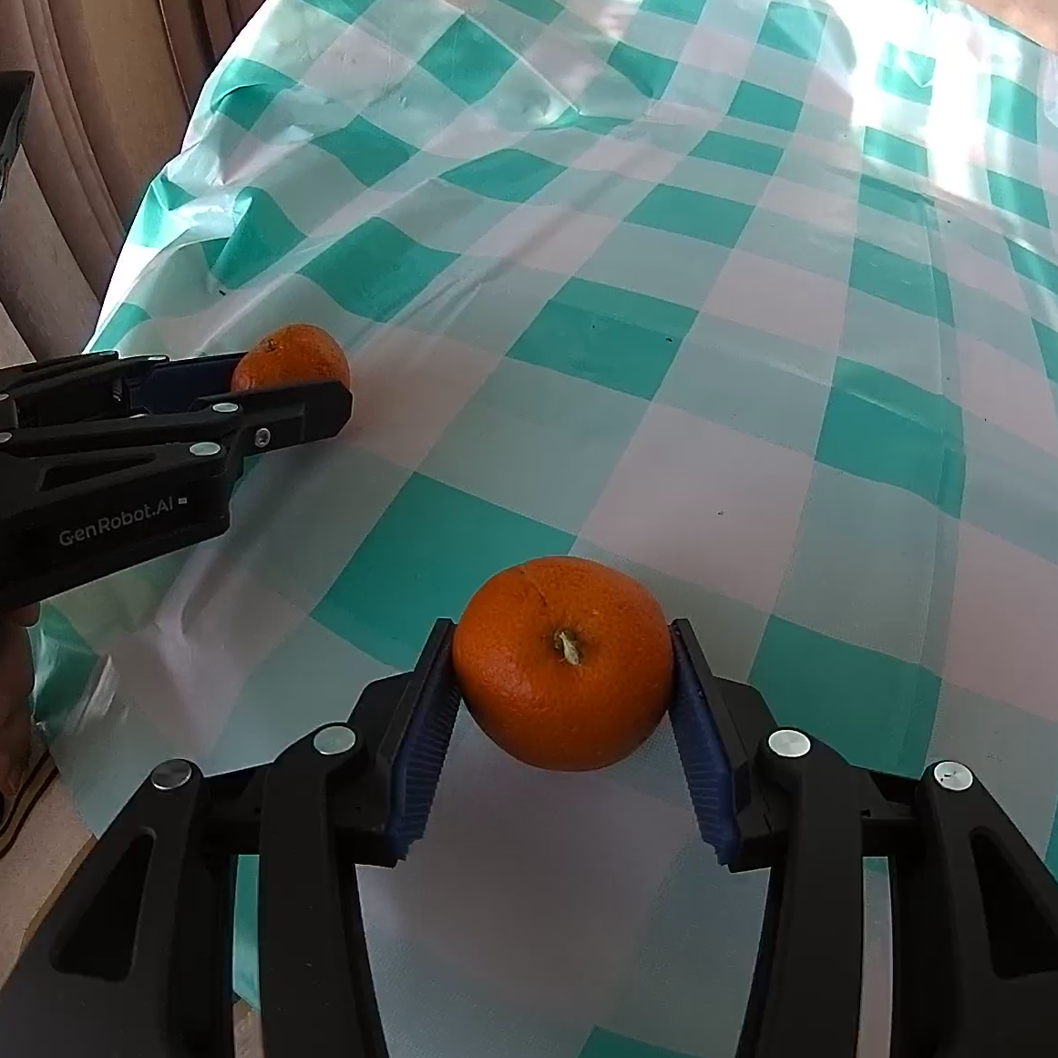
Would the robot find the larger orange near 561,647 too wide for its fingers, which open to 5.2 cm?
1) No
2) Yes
1) No
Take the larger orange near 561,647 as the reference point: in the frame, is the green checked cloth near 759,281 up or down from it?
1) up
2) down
1) up
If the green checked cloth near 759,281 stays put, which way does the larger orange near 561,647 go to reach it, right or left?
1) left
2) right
2) right
